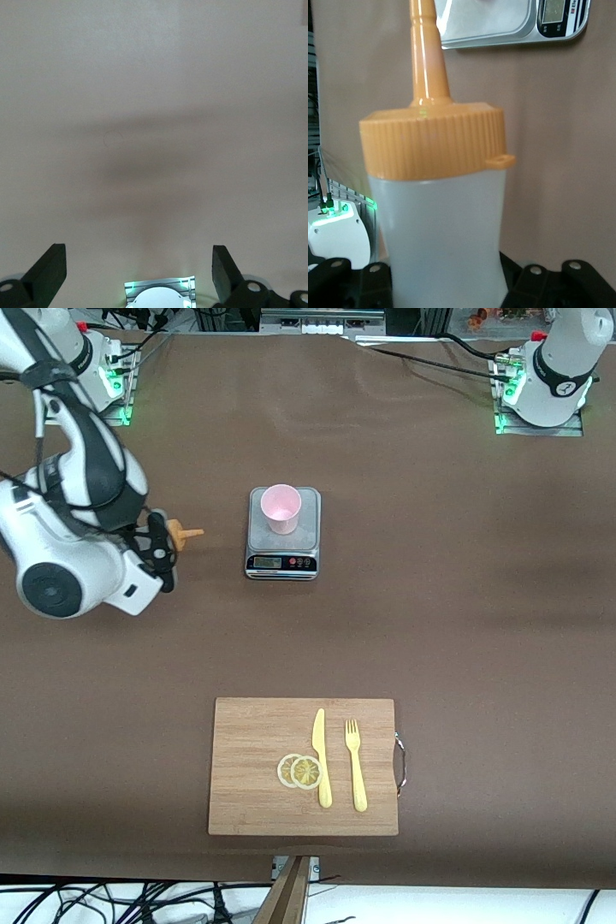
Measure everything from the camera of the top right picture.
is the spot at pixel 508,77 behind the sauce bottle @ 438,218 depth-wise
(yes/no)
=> yes
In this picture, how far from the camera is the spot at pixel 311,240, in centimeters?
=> Close to 49.6 centimeters.
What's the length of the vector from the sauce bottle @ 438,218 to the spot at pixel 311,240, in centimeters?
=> It comes to 52.3 centimeters.
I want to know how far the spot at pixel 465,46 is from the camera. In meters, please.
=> Close to 0.318 meters.
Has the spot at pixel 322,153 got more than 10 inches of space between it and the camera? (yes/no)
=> yes
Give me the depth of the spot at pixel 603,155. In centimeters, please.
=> I'd say 24.8 centimeters.
